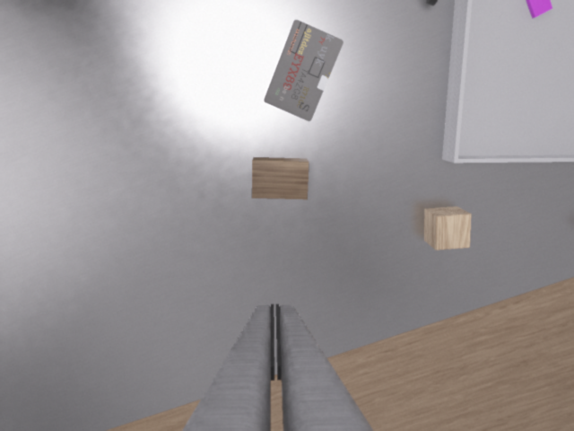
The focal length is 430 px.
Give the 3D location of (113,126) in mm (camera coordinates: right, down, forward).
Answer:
(-178, -91, 442)

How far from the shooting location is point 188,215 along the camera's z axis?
1.533 feet

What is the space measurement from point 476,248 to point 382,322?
0.14m

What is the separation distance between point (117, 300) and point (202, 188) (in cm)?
16.3

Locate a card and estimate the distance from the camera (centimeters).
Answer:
(302, 70), 43.5 centimeters

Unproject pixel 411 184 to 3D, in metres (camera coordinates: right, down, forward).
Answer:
(0.135, -0.034, 0.468)

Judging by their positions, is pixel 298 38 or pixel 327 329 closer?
pixel 298 38

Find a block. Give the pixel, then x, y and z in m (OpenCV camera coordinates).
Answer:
(280, 178), at (-0.007, -0.037, 0.431)

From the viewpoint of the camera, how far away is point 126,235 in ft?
1.54

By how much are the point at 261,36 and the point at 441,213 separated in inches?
10.11

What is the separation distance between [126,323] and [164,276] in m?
0.07

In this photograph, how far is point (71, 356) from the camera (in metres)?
0.50

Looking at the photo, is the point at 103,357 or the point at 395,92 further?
the point at 103,357

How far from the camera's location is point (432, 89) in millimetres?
444

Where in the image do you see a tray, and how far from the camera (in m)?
(510, 83), 0.443 m

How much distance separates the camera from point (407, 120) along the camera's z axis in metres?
0.45

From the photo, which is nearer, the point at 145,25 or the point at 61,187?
the point at 145,25

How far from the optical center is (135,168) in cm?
45.3

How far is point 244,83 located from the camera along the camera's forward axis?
1.432ft

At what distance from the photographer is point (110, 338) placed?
1.635 ft
